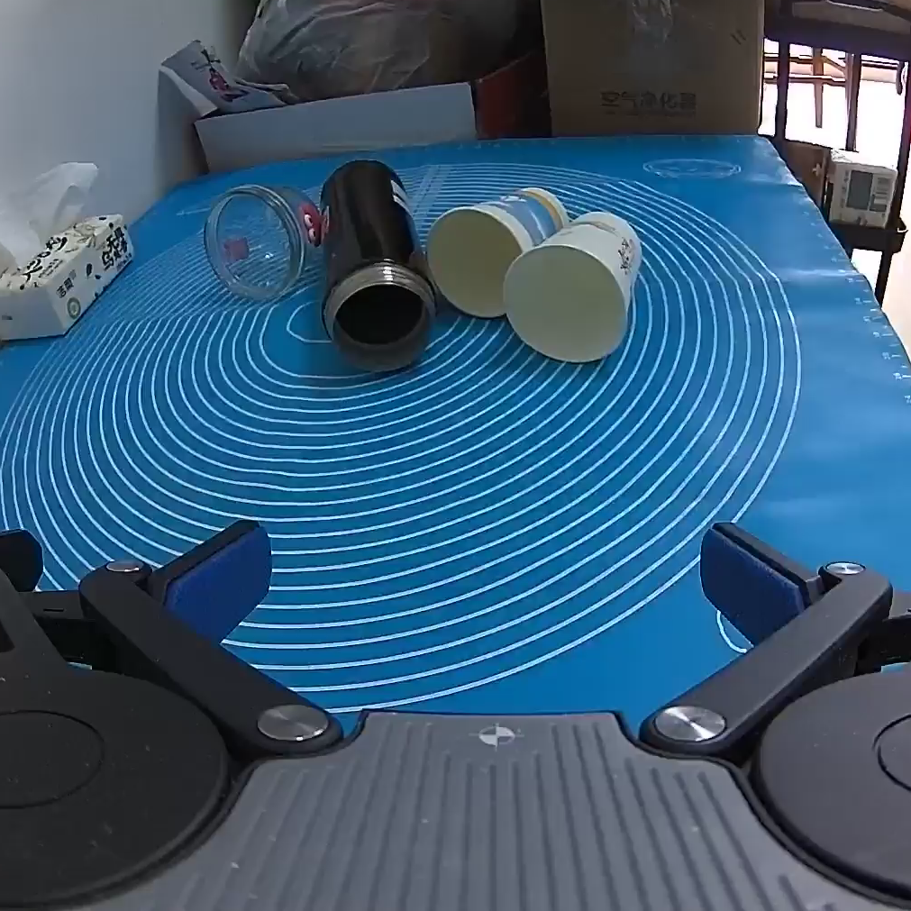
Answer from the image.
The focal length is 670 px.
I need the width of the white paper cup @ (571, 290). Tell me briefly. Answer: I'd estimate 2.6 inches.
The tissue box @ (40, 298) and the white paper cup @ (571, 290): which of them is farther from the lens? Tell me briefly. Answer: the tissue box
